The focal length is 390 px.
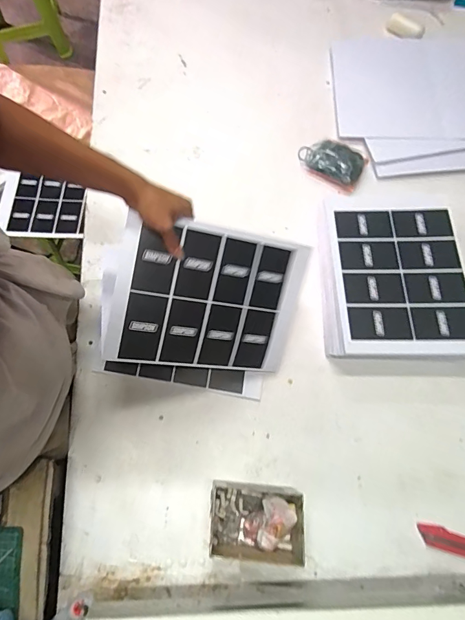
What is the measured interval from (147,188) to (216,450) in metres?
0.460

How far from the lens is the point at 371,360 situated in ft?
2.543

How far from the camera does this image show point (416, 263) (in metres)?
0.776

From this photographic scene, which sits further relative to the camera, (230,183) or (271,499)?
(230,183)

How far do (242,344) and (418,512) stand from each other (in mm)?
403

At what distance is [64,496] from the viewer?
65.8cm

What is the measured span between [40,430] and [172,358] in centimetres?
22.1

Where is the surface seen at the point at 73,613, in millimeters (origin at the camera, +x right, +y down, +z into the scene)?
(-250, 468, 604)

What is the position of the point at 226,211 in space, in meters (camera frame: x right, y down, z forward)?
(-0.018, -0.223, 0.874)

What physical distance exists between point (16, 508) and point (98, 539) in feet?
0.500

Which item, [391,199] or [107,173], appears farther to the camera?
[391,199]

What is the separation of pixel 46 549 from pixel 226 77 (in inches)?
42.10

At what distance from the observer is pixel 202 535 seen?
0.658 m

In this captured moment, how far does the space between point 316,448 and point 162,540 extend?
304 mm

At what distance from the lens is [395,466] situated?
28.46 inches

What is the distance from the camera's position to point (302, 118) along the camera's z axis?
3.097 ft

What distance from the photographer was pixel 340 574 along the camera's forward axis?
66.2 cm

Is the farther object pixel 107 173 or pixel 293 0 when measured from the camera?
pixel 293 0

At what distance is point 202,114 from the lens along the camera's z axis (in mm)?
948

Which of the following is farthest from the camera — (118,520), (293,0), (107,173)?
(293,0)

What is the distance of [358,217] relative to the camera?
80.0 cm

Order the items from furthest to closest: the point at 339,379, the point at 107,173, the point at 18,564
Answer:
the point at 339,379
the point at 18,564
the point at 107,173

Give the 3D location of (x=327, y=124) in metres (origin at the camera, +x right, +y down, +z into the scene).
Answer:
(0.220, -0.443, 0.934)
